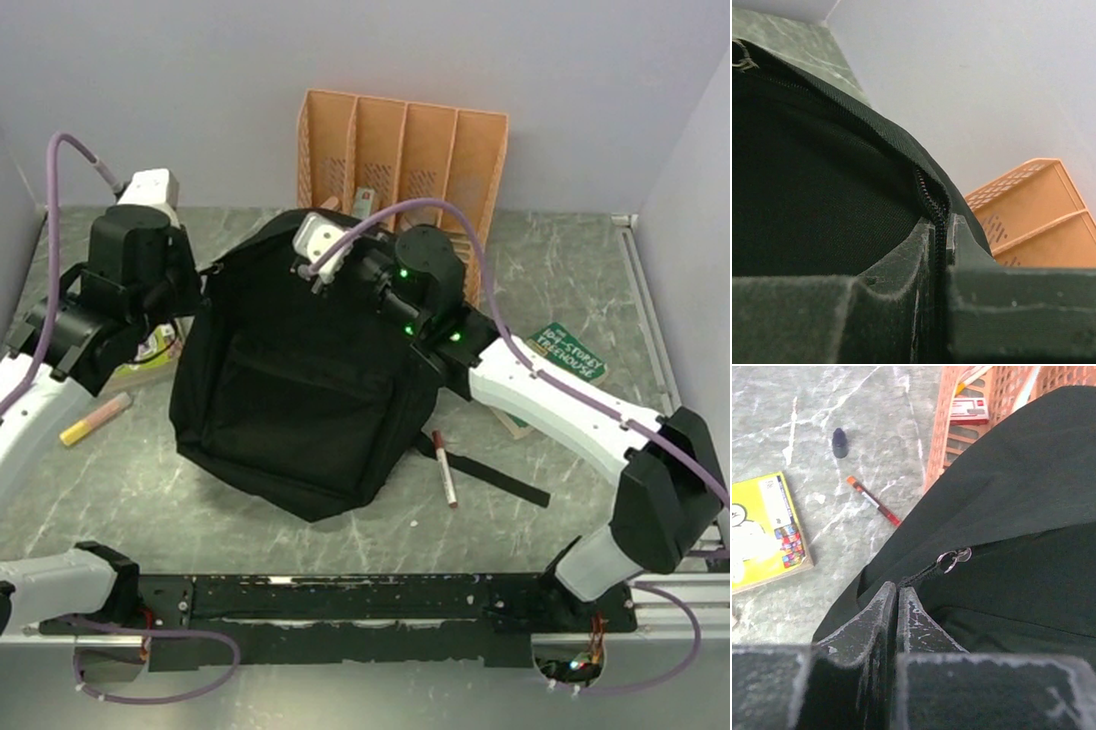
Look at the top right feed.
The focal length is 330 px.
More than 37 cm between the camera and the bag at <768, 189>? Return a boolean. false
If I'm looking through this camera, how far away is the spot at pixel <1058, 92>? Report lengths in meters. 0.459 m
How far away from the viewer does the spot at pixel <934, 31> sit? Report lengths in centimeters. 58.7 cm
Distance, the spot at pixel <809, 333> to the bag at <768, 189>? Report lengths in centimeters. 21.5 cm
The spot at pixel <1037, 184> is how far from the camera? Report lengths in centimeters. 47.1 cm
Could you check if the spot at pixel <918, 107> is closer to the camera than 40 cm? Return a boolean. false
